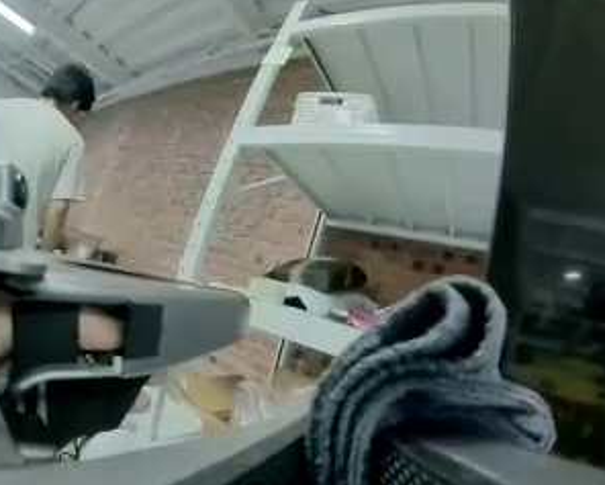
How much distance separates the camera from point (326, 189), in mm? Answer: 1026
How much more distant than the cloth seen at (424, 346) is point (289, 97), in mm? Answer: 1731
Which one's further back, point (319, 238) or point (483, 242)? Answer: point (319, 238)
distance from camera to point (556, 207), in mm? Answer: 128
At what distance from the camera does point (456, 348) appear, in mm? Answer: 82
